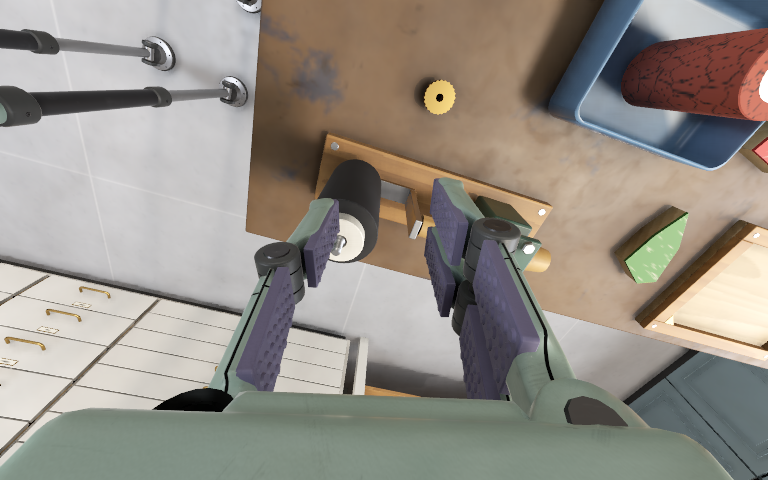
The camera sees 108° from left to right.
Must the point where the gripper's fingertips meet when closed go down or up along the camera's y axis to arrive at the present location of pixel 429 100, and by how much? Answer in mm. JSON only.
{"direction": "up", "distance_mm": 122}

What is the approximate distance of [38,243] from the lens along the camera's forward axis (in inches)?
53.33

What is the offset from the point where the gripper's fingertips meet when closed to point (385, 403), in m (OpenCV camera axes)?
(0.001, 0.027, -0.088)

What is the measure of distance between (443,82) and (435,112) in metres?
0.024

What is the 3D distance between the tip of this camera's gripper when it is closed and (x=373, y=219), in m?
0.056

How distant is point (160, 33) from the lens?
3.054ft

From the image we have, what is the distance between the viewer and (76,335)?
1149 mm

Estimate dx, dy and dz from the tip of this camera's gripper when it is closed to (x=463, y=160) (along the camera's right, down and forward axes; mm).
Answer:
(83, -80, 163)

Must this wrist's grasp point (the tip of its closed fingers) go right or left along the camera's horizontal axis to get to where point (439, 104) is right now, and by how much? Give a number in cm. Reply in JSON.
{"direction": "right", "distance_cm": 5.0}

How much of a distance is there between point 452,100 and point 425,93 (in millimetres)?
25

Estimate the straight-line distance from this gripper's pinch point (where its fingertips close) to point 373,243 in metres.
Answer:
0.064

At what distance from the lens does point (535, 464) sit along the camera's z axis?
0.032 m

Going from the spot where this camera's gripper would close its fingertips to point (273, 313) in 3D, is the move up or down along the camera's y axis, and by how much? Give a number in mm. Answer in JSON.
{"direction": "down", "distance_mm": 22}

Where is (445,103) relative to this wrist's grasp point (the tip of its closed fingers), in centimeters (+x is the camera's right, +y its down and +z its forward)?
(5.6, -12.0, 12.3)

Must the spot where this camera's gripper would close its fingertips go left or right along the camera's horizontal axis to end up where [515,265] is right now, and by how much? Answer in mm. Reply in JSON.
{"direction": "right", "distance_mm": 35}

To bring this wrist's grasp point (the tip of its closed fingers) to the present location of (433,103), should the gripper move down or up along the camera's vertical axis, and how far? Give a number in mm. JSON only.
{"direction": "up", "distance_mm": 120}

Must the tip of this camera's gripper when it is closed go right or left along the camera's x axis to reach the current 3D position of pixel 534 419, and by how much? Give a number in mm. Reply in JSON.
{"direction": "right", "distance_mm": 22}

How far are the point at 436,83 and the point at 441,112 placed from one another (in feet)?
0.079

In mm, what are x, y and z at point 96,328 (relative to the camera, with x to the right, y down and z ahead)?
(-1222, 376, 1195)

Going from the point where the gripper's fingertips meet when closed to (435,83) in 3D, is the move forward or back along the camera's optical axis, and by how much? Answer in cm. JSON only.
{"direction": "forward", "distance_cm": 11.5}
